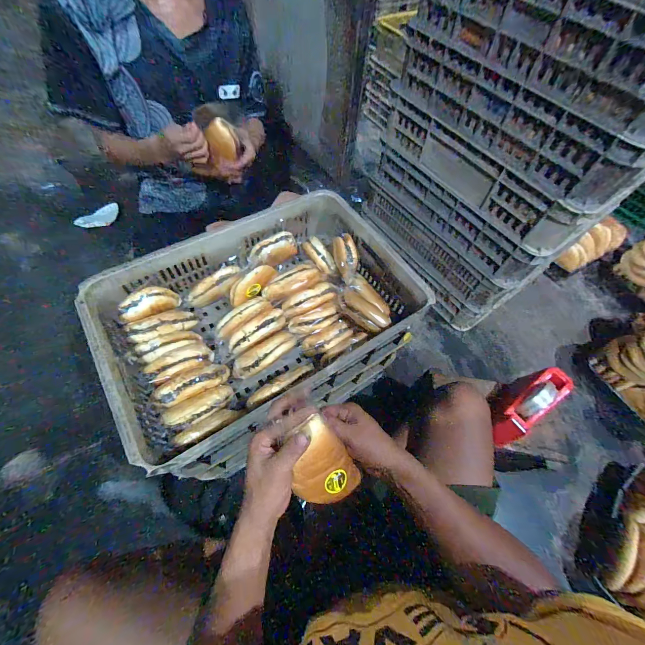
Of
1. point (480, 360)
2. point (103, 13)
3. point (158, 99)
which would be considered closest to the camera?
point (103, 13)

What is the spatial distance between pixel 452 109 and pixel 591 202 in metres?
0.372

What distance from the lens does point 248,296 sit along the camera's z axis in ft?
2.285

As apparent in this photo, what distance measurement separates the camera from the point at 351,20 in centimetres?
89.6

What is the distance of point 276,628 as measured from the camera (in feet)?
1.103

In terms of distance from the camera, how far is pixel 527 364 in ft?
3.283

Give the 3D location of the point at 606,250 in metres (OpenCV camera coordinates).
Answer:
(1.101, -0.280, 1.180)

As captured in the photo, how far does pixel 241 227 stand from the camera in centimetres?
73.3

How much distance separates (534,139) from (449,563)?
2.491 ft

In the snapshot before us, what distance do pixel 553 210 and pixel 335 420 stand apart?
651mm

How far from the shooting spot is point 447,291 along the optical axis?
3.333 feet

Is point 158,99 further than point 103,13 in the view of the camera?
Yes

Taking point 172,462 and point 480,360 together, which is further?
point 480,360

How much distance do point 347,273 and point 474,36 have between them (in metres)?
0.538

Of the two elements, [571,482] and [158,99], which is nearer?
[158,99]

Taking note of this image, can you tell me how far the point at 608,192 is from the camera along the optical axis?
1.933 feet

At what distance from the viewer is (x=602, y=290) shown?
1123 millimetres

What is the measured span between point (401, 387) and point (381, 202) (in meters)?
0.675

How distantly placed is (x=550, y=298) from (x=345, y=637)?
1244mm

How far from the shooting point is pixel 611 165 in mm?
549

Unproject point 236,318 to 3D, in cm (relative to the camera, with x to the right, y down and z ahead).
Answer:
(-18.5, -0.9, 65.7)

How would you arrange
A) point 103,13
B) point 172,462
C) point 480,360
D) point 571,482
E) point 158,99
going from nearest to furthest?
point 172,462 < point 103,13 < point 158,99 < point 571,482 < point 480,360

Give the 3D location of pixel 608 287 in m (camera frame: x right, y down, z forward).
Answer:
(1.048, -0.129, 1.113)
